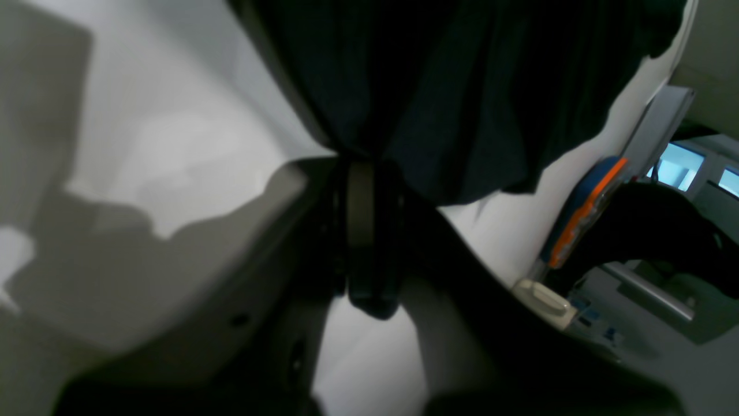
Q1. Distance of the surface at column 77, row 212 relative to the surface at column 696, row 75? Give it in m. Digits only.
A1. 0.839

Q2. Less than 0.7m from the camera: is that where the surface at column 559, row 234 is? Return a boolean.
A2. true

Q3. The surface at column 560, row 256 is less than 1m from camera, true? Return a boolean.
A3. true

